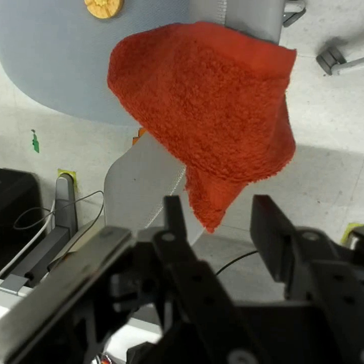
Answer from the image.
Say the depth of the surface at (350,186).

1171 mm.

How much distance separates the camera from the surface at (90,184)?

1420 mm.

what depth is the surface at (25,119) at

1372 mm.

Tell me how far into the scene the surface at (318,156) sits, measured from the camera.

1156 mm.

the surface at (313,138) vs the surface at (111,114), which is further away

The surface at (313,138).

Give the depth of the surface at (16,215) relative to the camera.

1370 mm.

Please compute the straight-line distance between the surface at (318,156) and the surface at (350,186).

137 mm.

